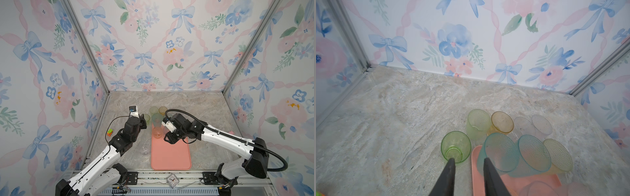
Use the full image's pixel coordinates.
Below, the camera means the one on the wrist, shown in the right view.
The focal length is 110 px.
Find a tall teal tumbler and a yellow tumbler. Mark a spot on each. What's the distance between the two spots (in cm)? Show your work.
Tall teal tumbler: pixel (501, 152), depth ≈ 24.0 cm
Yellow tumbler: pixel (558, 157), depth ≈ 28.4 cm
Gap across the image ≈ 16.2 cm
Depth gap = 28.4 − 24.0 = 4.4 cm
Straight-line distance = √(gap across the image² + depth gap²) = √(16.2² + 4.4²) = 16.8 cm
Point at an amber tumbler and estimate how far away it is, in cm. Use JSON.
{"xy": [502, 122], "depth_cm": 37.4}
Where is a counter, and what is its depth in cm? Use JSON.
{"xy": [392, 119], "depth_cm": 36.1}
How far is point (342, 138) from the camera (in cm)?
29.7
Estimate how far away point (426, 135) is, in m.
0.349
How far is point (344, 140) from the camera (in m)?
0.294
